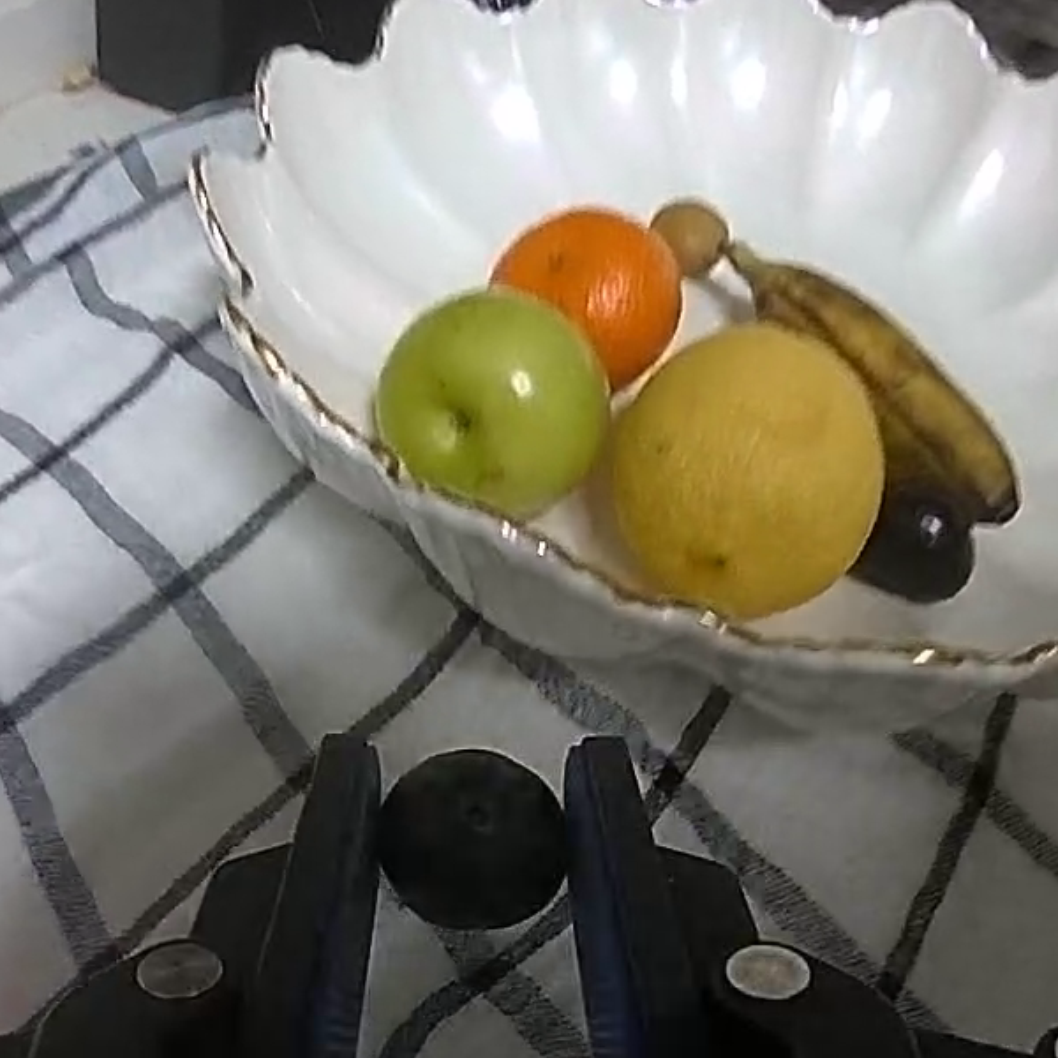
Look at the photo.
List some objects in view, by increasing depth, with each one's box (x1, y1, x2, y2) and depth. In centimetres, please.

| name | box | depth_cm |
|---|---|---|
| green apple | [376, 287, 610, 520] | 21.1 |
| orange fruit | [490, 208, 682, 391] | 24.8 |

